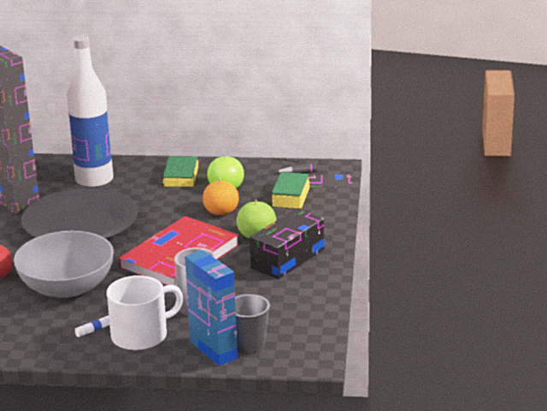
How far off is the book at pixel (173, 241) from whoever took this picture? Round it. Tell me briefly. Roughly 2.6 meters.
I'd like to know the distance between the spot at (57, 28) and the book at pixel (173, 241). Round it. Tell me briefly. Looks like 0.7 meters.
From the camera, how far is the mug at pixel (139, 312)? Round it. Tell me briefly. 2.3 meters, roughly.
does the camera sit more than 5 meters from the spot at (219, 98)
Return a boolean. false
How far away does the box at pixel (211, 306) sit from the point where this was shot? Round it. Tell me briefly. It's about 2.2 meters away.
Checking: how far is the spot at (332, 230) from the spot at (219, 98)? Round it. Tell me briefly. Somewhere around 0.6 meters.
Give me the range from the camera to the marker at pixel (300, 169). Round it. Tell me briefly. Looks like 2.8 meters.
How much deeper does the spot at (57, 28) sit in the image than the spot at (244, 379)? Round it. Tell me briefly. It's 0.8 meters deeper.
